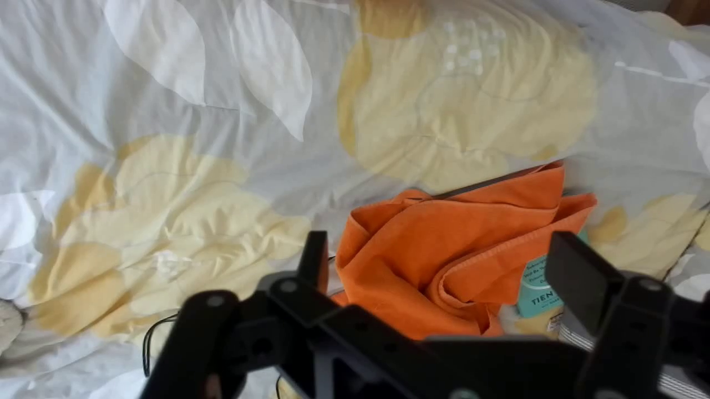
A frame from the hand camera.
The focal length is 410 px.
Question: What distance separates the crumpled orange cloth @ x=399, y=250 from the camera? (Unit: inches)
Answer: 25.6 inches.

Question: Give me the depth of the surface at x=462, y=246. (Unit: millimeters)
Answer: 670 millimeters.

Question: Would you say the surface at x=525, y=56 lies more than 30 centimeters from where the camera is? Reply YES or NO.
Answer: YES.

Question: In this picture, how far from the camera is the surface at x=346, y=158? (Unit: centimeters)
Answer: 61.1 centimeters.

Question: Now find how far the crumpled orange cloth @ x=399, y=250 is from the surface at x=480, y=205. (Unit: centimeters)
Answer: 14.5 centimeters.

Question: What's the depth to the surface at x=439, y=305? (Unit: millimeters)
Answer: 676 millimeters.

